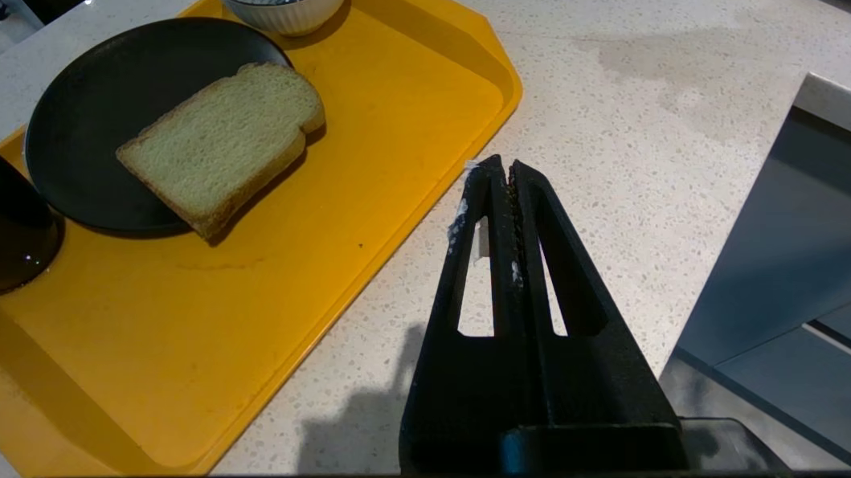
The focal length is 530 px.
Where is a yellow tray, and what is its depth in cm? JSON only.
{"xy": [394, 104], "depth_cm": 43.6}
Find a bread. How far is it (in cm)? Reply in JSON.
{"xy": [225, 140], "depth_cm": 37.2}
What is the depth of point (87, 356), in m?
0.33
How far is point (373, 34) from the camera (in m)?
0.48
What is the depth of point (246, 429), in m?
0.31
